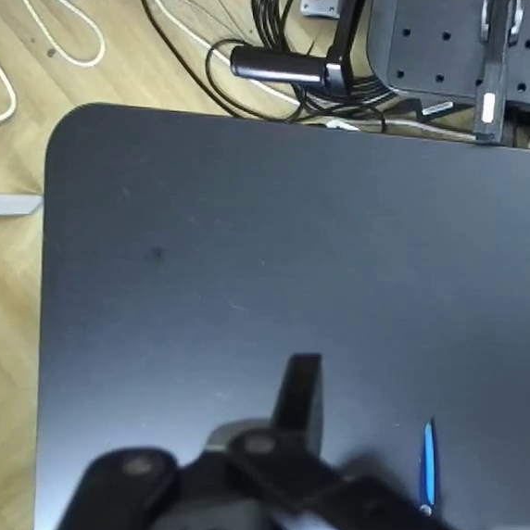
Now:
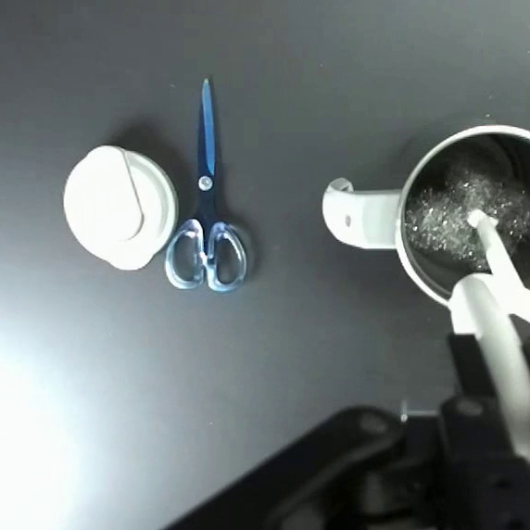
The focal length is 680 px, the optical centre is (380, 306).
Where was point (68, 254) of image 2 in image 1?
out of view
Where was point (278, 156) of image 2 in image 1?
[497, 489]
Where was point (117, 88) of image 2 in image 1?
[349, 425]
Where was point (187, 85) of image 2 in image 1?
[413, 425]
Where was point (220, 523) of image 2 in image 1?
on the gripper
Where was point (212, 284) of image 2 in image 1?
out of view
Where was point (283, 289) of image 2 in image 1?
out of view
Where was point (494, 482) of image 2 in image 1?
on the gripper
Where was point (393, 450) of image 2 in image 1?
on the gripper
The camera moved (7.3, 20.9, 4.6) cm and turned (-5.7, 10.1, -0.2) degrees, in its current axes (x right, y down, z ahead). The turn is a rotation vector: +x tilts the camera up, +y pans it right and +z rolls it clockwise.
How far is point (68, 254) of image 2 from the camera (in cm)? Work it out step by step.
Same point in image 1: out of view, so can't triangulate
Depth by eye ≈ 55.2 cm
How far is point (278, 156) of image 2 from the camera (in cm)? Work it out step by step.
Same point in image 1: (497, 489)
Lens distortion: small
With the camera's turn undone = (497, 489) rotated by (5.7, -10.1, 0.2) degrees = (374, 416)
Parallax in y = 416 − 156 = 260 px
Pixels from centre = 416 − 306 = 110 px
Depth = (focal length × move down − pixels from centre × move ahead) / parallax = (680 × 20.9 − 110 × 4.6) / 260 = (14212 − 506) / 260 = 13706 / 260 = 52.7 cm
